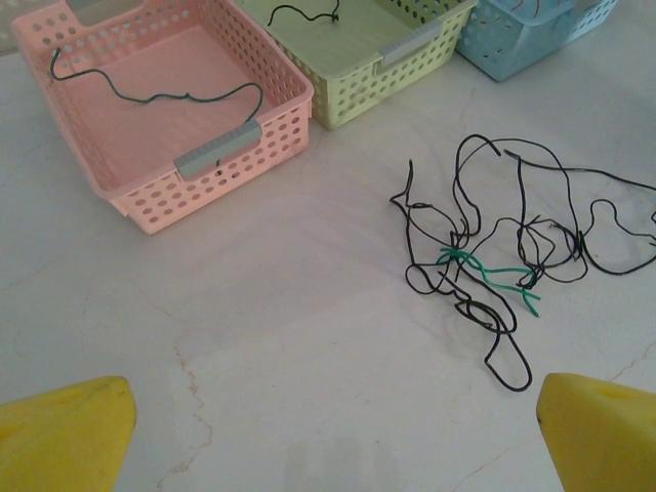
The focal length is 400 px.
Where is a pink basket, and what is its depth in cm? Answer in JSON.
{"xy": [203, 55], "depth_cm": 50.8}
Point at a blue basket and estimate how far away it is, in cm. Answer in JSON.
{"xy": [508, 35], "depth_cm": 42.3}
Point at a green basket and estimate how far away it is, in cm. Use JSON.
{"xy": [391, 60], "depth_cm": 39.8}
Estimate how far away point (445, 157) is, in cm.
43.1
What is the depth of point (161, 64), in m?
0.504
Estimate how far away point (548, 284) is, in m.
0.363
